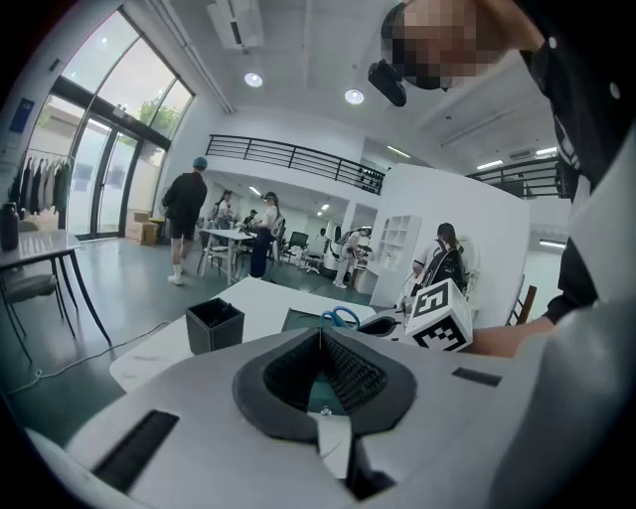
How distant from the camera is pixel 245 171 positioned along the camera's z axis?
4.118 metres

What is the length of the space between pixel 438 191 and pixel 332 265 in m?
2.919

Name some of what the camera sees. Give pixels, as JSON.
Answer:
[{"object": "blue handle", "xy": [341, 316]}, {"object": "container", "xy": [216, 324]}]

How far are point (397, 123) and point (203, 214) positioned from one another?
8322 mm

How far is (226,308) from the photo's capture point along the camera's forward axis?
0.977ft

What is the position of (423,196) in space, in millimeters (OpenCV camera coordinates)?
(2166, -1205, 2634)

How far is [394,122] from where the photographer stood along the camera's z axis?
13.844ft

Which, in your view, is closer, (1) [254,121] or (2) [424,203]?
(2) [424,203]

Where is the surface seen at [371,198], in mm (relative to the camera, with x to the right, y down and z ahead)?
(1697, -1841, 4615)

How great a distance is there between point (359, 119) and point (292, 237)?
4880 millimetres

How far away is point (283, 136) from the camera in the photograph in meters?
4.156

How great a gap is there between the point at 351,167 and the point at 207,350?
547.5 centimetres

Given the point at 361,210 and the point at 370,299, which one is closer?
the point at 370,299

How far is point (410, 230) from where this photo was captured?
2626 millimetres

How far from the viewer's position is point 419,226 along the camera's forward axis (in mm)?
2623

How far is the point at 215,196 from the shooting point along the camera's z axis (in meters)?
5.357

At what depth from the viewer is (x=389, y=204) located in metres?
4.027

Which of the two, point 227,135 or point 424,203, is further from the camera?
point 227,135
